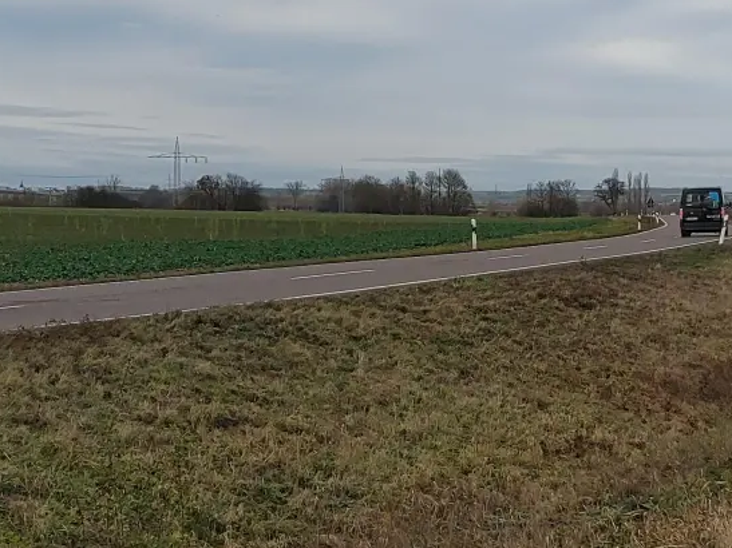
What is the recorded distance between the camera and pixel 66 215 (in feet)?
245

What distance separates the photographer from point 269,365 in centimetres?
1488

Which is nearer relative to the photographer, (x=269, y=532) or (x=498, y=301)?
(x=269, y=532)

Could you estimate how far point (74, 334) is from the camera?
1410 centimetres

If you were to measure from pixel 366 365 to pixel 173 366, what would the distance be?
313 cm

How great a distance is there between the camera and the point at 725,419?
44.9 ft

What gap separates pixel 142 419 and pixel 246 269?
50.5 ft

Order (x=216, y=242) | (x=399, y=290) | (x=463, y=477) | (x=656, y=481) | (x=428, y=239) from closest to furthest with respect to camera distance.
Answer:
(x=656, y=481) < (x=463, y=477) < (x=399, y=290) < (x=216, y=242) < (x=428, y=239)

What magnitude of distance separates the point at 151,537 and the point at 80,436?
7.61ft

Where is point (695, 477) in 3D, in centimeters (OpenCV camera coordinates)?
(262, 162, 909)

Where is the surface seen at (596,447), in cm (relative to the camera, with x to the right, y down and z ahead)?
(257, 193, 1278)

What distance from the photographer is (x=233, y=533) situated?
940 centimetres

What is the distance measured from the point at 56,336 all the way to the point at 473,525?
7.27m

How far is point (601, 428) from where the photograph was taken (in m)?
13.8

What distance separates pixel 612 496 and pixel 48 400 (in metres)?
5.72

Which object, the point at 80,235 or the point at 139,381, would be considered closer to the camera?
the point at 139,381

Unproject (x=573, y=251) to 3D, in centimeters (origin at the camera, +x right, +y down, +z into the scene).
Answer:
(676, -70, 3745)

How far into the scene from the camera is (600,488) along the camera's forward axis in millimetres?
9660

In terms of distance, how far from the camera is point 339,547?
8446 mm

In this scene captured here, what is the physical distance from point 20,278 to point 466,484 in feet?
49.6

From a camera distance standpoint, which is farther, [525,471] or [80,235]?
[80,235]

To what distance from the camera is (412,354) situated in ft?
55.4

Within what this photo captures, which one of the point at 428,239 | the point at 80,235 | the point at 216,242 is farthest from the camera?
the point at 80,235
